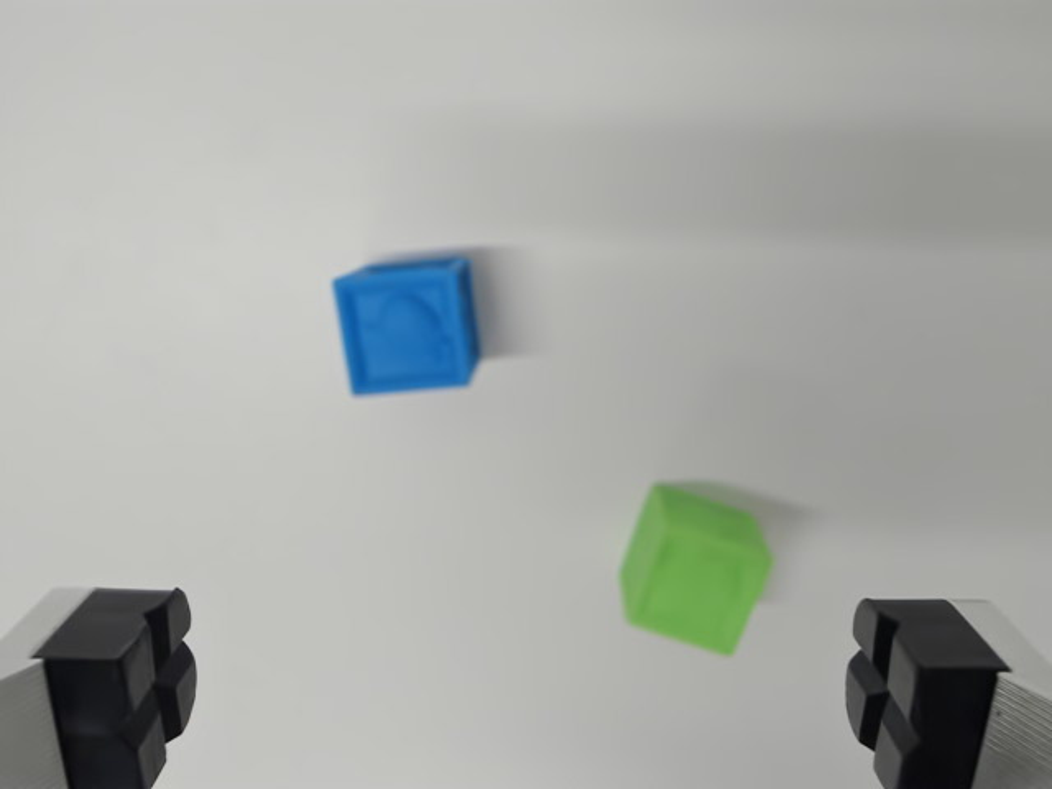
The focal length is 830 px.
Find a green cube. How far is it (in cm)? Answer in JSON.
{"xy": [696, 569], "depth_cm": 38.8}
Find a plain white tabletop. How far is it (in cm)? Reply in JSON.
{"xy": [198, 198], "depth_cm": 40.7}
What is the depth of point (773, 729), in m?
0.465
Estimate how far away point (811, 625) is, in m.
0.449
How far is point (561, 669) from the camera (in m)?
0.461
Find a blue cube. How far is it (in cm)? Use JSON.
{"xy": [410, 324], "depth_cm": 36.9}
